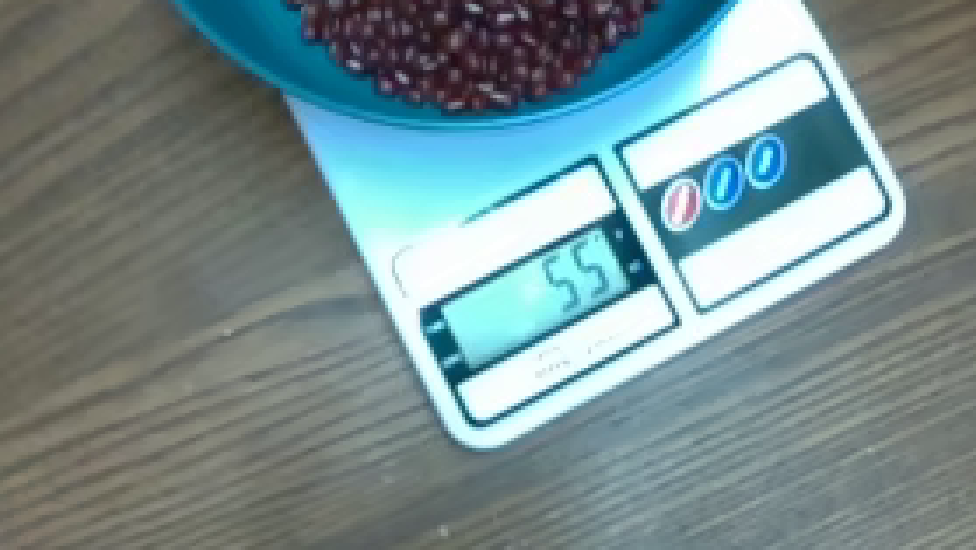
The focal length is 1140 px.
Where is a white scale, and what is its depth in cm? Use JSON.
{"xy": [589, 236], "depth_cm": 33.4}
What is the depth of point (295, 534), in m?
0.332
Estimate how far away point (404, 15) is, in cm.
31.9
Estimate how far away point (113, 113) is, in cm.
35.9
